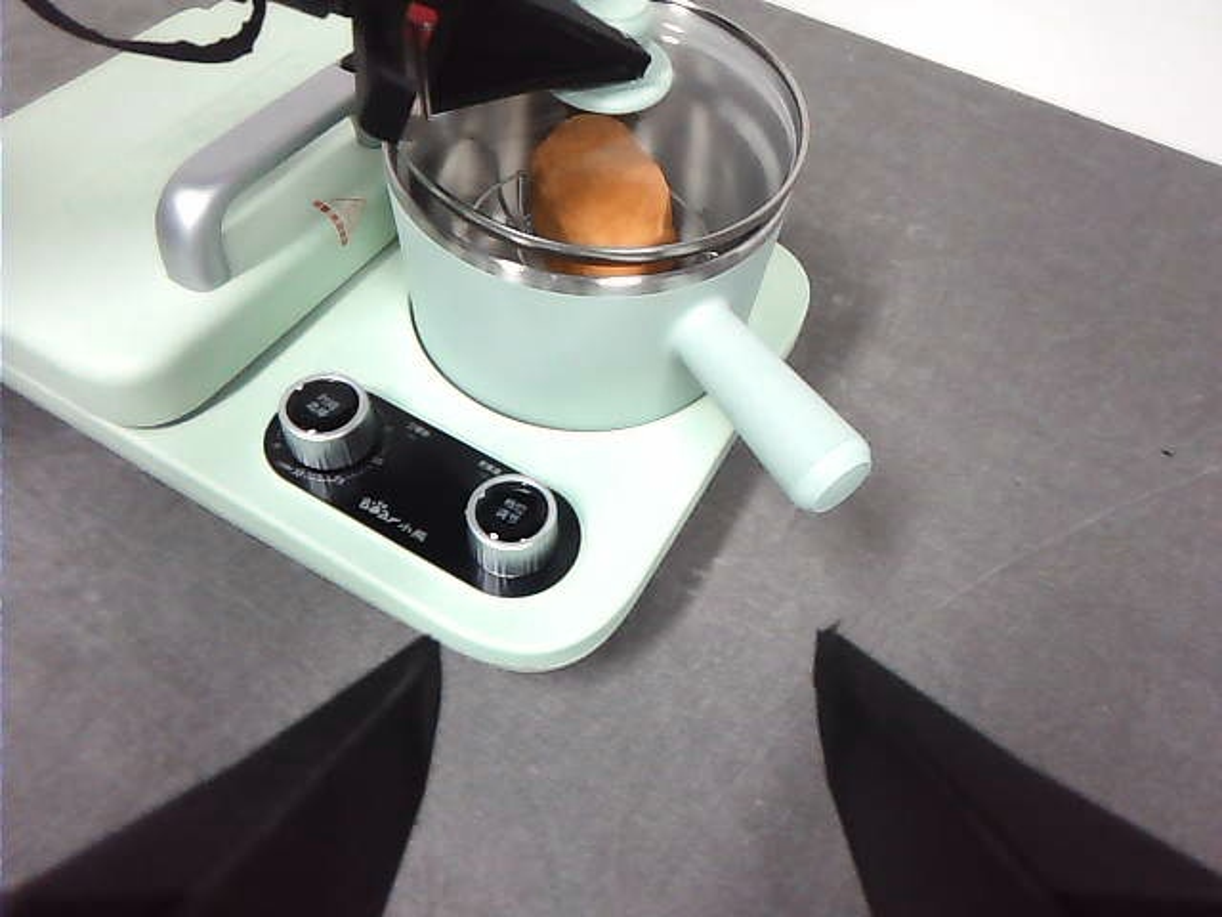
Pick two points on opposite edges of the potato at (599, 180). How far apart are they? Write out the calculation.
Physical span ≈ 5.2 cm
Edge pixels: (532, 184), (666, 178)
Span in the image = √((666 - 532)² + (184 - 178)²) = 134 px
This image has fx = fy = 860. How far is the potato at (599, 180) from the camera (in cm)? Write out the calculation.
Depth = focal length · physical span / span in the image = 860 · 5.2 / 134 = 33.4 cm
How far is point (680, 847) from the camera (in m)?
0.322
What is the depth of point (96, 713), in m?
0.329
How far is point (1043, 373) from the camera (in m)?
0.479
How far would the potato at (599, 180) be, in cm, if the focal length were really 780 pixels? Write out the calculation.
Depth = focal length · physical span / span in the image = 780 · 5.2 / 134 = 30.3 cm
